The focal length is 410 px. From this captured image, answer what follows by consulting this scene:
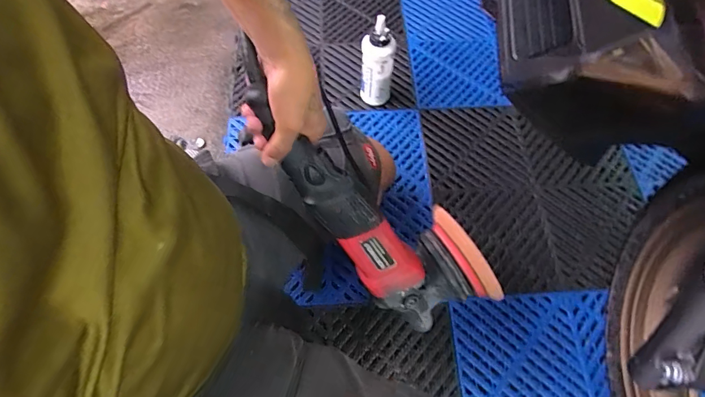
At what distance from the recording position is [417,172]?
80.6 centimetres

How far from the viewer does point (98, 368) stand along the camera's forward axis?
237 mm

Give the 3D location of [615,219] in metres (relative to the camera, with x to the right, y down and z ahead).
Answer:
(0.484, 0.039, 0.759)

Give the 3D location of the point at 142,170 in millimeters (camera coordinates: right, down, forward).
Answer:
(-135, -18, 265)

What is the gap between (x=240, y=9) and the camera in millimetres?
364

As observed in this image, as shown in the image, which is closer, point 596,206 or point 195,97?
point 596,206

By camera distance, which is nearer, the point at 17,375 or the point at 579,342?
the point at 17,375

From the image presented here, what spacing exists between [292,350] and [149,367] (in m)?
0.136

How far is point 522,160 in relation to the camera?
2.694 ft

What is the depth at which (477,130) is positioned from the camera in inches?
33.73

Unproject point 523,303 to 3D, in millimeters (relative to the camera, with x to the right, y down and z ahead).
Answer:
(287, 176, 690)

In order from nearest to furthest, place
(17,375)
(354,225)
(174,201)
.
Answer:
(17,375) → (174,201) → (354,225)

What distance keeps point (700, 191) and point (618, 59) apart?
0.934 ft

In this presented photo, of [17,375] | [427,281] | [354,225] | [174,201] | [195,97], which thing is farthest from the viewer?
[195,97]

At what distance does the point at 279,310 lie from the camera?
1.449ft

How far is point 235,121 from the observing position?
2.812ft

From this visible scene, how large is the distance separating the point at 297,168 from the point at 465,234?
0.801 ft

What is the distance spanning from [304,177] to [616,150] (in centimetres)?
69.2

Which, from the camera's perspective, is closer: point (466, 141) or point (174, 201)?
point (174, 201)

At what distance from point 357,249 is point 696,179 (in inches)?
15.50

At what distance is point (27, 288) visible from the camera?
177mm

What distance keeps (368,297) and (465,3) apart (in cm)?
77.4

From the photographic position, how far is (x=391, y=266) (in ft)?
1.693
